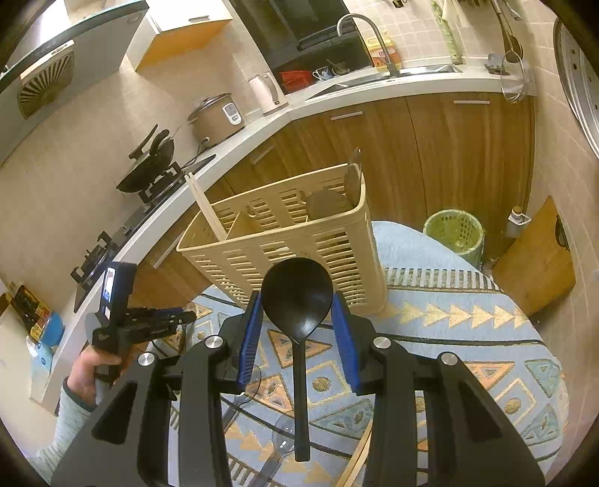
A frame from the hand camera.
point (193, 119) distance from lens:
99.6 centimetres.
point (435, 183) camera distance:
83.6 centimetres.
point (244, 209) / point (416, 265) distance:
21.6 centimetres.
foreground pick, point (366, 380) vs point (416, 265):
Point (366, 380).
